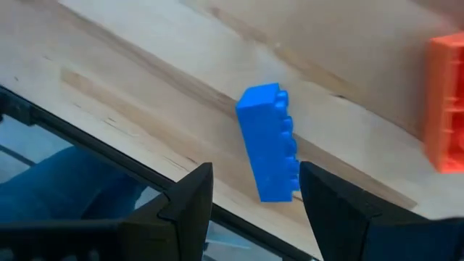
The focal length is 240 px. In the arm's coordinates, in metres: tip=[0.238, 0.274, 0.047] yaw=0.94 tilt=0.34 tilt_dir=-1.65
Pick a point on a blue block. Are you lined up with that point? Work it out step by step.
Blue block: at (264, 119)
Where the gripper would land: (267, 148)
Gap right in the picture ≈ -0.002 m
Gap up in the picture ≈ 0.017 m
Picture right, in the arm's axes = (cos(yaw), sin(yaw)) = (cos(0.94), sin(0.94)) = (0.590, 0.808)
Picture up, in the arm's axes = (-sin(yaw), cos(yaw)) = (-0.808, 0.590)
Move = gap right * picture right + gap up * picture up = -0.002 * (0.590, 0.808) + 0.017 * (-0.808, 0.590) = (-0.015, 0.008) m
Target = tip + move = (0.238, 0.274) + (-0.015, 0.008) = (0.223, 0.282) m
Length of the move = sqrt((-0.015)^2 + 0.008^2) = 0.017 m
Lined up (within 0.02 m)? 0.017 < 0.02, so yes
